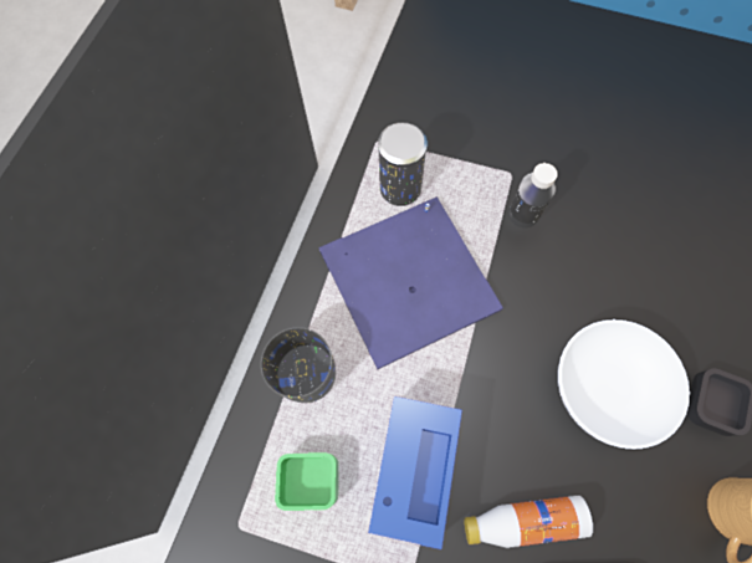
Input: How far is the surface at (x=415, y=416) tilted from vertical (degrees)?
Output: 90°
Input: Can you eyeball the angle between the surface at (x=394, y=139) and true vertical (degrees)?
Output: 90°
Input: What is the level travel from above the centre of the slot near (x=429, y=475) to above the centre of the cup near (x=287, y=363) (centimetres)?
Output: 20.8 centimeters
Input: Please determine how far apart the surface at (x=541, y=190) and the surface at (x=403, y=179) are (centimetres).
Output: 18.9 centimeters
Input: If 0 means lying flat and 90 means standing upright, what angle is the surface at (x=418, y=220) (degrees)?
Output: 0°
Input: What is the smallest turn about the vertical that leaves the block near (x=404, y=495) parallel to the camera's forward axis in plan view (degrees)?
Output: 15°
